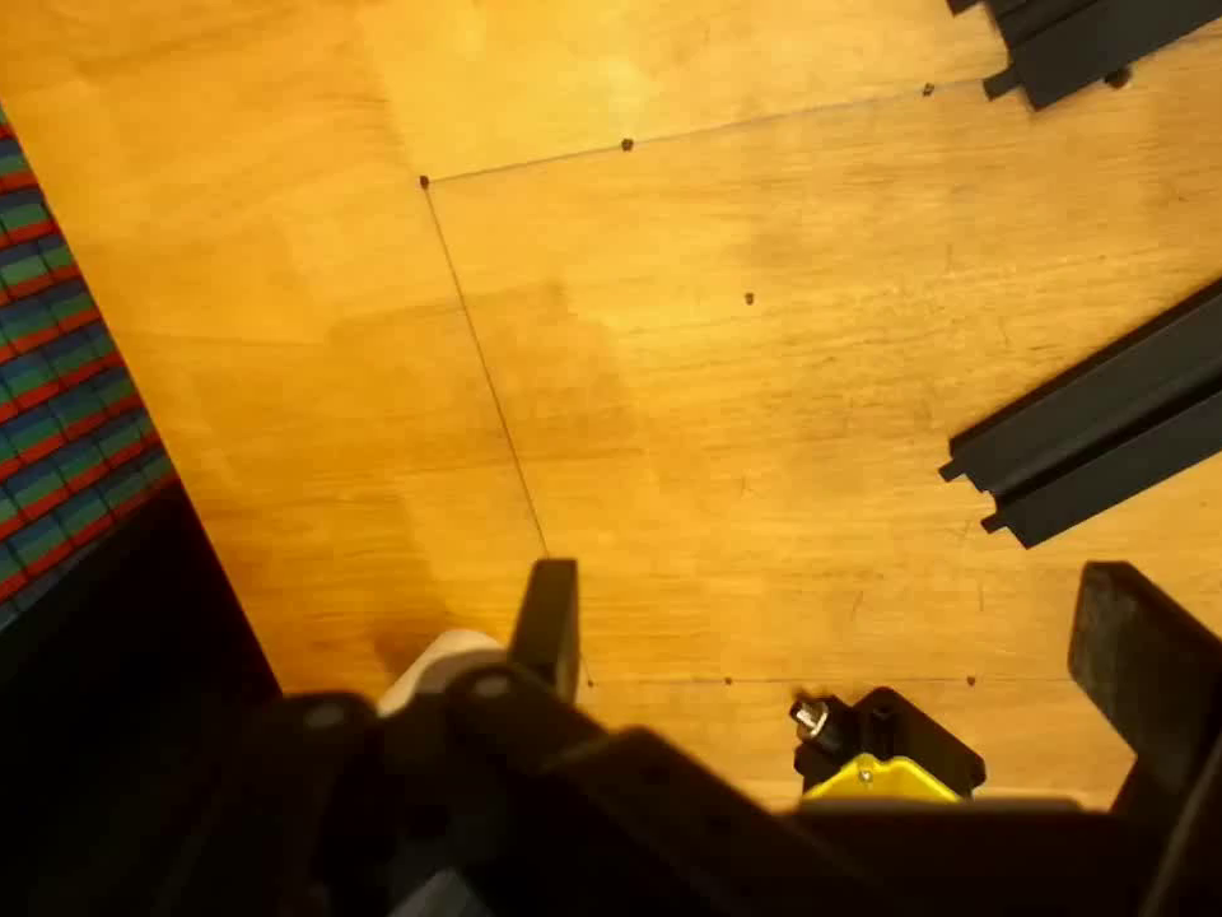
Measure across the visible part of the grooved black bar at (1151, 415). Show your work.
Actual span ≈ 6.5 cm
Edge pixels: (1110, 345), (1183, 468)
Span in pixels = √((1183 - 1110)² + (468 - 345)²) = 143 px
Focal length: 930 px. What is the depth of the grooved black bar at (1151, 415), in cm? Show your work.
Depth = focal length · actual span / span in pixels = 930 · 6.5 / 143 = 42.3 cm
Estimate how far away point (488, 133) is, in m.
0.433
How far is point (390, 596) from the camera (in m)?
0.587
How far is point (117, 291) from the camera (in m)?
0.527
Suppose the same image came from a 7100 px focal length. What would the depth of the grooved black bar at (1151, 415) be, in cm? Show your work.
Depth = focal length · actual span / span in pixels = 7100 · 6.5 / 143 = 322.7 cm
